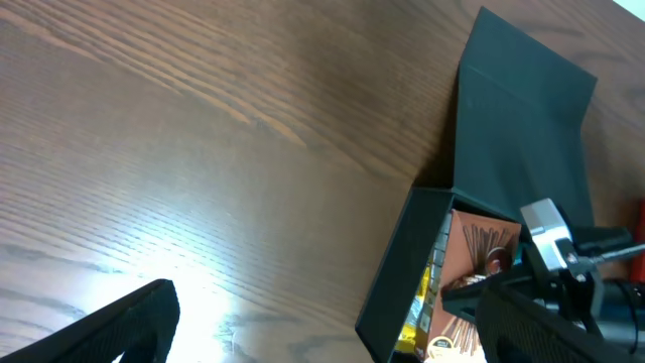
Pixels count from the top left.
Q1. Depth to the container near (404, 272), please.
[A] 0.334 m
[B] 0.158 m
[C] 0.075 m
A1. A

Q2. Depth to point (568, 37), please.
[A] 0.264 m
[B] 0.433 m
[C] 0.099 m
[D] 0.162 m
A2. B

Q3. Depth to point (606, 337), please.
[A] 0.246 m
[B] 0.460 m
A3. A

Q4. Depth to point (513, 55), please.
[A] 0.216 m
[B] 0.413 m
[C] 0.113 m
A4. B

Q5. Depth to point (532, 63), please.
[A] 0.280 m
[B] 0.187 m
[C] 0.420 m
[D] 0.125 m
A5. C

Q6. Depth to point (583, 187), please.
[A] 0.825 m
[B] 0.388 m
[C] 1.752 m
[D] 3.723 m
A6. B

